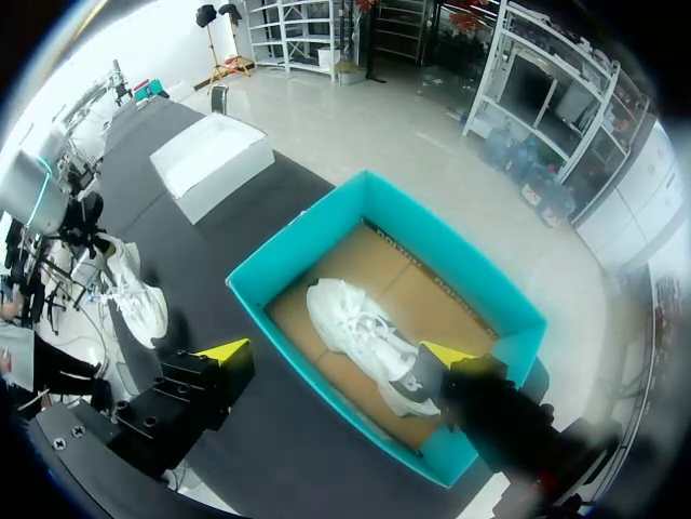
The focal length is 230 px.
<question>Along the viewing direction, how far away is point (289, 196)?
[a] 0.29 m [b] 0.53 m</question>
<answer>b</answer>
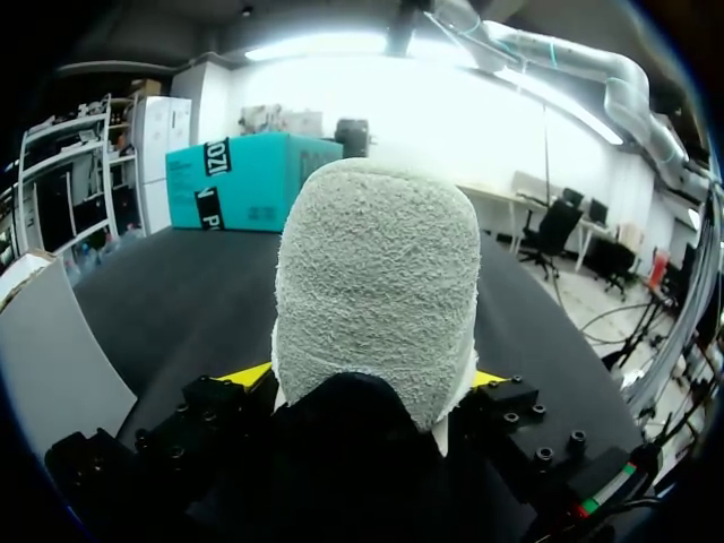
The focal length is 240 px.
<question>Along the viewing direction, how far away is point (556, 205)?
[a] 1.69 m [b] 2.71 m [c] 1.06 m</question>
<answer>a</answer>
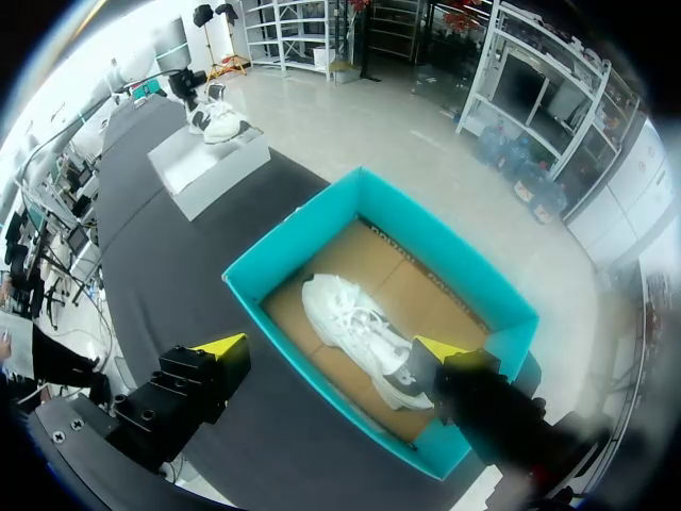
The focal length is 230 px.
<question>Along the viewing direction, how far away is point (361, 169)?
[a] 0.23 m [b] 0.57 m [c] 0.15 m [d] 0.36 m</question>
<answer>d</answer>
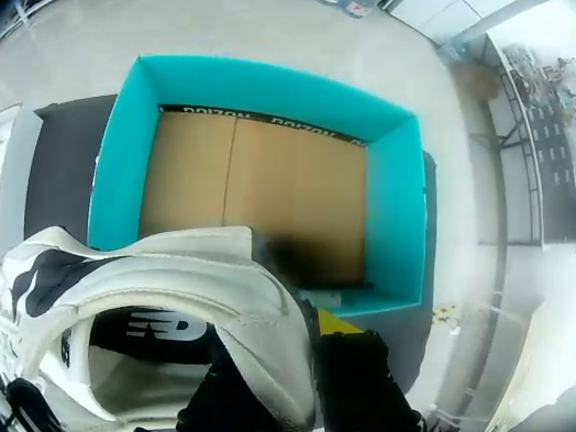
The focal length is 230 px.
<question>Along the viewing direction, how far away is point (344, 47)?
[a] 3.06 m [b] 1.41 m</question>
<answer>b</answer>
